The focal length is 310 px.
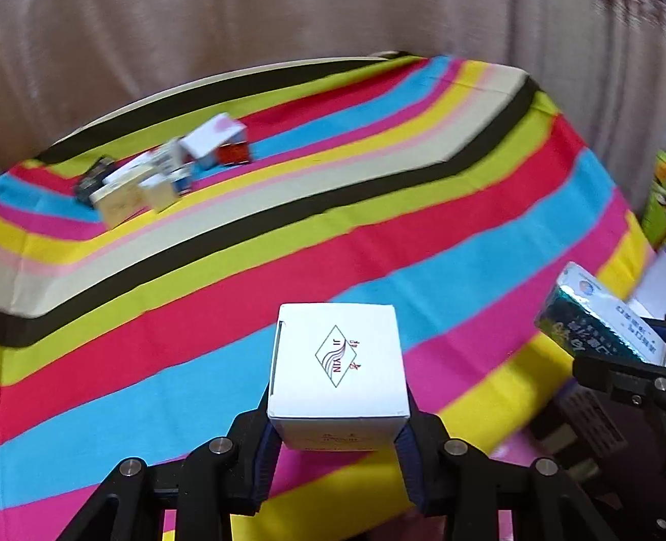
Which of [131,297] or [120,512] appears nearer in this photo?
[120,512]

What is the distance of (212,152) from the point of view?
439 mm

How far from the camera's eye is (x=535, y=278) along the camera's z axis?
0.237 metres

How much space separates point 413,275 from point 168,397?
208mm

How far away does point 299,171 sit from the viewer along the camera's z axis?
40.7 centimetres

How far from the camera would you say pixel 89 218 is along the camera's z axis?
370 mm

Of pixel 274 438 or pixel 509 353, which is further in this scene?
pixel 509 353

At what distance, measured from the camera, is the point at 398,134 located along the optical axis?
471 mm

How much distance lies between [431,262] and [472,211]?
10.5 centimetres

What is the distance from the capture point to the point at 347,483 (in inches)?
5.30

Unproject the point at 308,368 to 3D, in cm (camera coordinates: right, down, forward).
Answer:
(-0.8, 3.2, 10.0)

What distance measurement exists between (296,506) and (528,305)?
0.216 m

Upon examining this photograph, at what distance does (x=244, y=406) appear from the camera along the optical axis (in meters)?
0.177

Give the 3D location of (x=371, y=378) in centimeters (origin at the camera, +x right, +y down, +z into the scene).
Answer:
(1.2, 3.5, 9.7)

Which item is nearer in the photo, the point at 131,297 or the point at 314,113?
the point at 131,297

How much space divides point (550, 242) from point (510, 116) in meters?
0.243

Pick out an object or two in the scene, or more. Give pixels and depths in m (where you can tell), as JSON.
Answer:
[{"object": "white box", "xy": [337, 364], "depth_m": 0.101}, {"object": "table", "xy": [290, 237], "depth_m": 0.301}, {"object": "long blue-and-white box", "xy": [601, 326]}]

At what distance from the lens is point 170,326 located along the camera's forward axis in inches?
9.14
